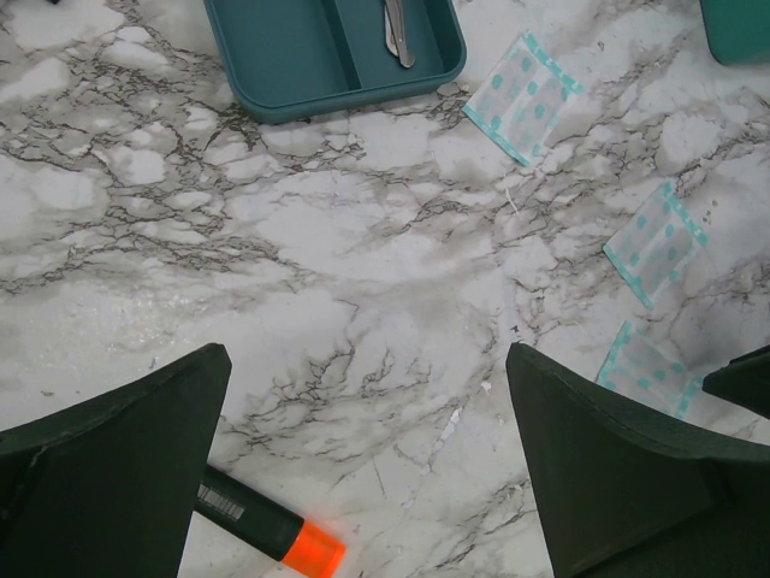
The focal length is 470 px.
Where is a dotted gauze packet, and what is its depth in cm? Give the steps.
Position in the image: (522, 99)
Edges: (492, 72), (556, 122)
Apparent span = sqrt((556 - 492)**2 + (122 - 72)**2) = 81 px
True span ~ 6.2 cm
Depth = focal length * true span / apparent span = 470 * 6.2 / 81 = 36.0 cm
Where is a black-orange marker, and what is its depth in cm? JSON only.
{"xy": [268, 526], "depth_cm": 27.4}
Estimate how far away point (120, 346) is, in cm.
27.2
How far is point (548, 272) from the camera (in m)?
0.355
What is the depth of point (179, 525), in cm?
11.5
